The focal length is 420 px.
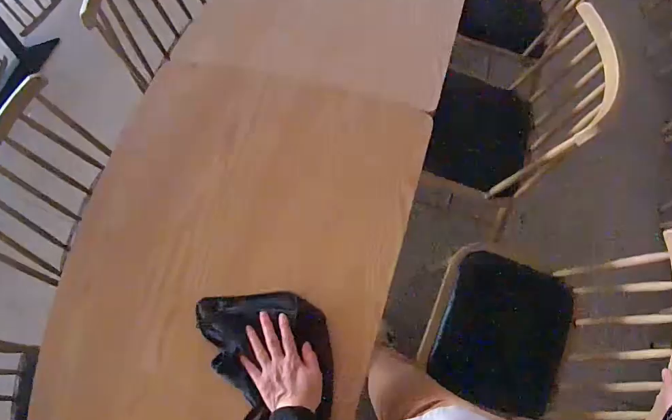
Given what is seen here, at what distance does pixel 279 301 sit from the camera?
2.155 feet

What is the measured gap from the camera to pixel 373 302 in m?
0.651

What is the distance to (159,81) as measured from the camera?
1.033 metres

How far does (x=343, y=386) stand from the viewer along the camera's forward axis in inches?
24.05

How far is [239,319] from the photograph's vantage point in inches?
25.28
